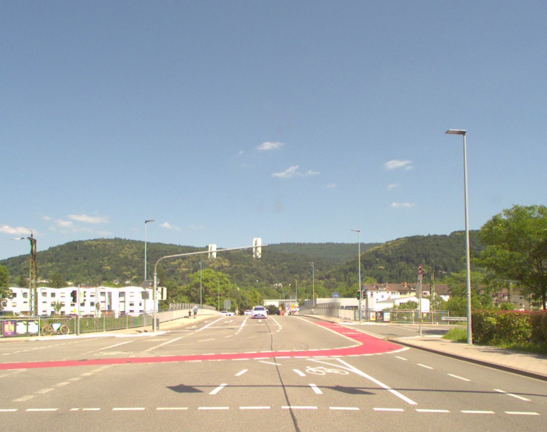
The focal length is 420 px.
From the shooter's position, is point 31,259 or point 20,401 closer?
point 20,401

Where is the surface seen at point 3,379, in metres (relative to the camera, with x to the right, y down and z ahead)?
(-6.33, 3.70, 8.81)

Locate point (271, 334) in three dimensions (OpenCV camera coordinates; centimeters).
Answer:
(-15, 688, 2374)

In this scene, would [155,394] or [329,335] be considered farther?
[329,335]

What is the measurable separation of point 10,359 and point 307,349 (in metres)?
10.4

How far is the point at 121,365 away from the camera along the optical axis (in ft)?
35.4

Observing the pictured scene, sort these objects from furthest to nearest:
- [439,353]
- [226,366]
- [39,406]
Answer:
[439,353] > [226,366] > [39,406]

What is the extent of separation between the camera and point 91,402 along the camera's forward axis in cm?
634

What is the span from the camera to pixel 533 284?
1025 inches

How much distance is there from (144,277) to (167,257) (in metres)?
8.00

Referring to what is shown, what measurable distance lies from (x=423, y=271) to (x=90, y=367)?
62.3 ft

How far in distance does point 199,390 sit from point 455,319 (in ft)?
127

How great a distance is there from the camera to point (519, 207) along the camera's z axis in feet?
79.8

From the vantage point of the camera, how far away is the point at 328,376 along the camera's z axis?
29.0 ft

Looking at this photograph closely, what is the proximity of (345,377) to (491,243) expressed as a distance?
2288 cm

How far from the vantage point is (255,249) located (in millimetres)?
28838

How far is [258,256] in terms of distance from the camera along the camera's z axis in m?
28.8

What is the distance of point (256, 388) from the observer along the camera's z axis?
7.44 metres

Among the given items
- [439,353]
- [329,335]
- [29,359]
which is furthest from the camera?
[329,335]

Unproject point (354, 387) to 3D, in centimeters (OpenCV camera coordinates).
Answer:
(155, 326, 768)

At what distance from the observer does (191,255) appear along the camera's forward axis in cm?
2860

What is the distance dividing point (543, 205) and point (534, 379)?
20573mm

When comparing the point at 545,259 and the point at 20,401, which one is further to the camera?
the point at 545,259
